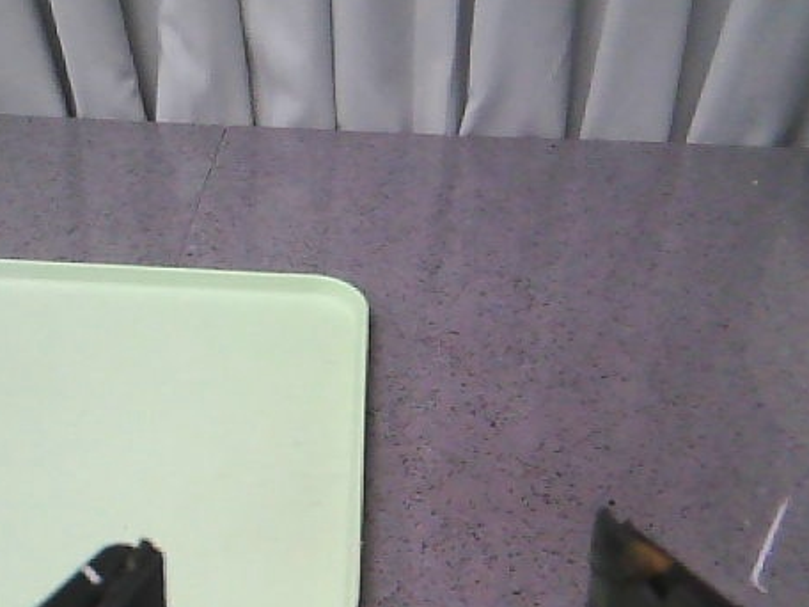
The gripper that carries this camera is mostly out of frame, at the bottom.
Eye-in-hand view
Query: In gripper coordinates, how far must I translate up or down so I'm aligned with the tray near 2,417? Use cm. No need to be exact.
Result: The gripper's vertical error to the tray near 2,417, expressed in its own frame, is 10cm down.
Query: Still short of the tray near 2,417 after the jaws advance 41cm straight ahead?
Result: no
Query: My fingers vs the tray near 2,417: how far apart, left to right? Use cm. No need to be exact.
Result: 18cm left to line up with the tray near 2,417.
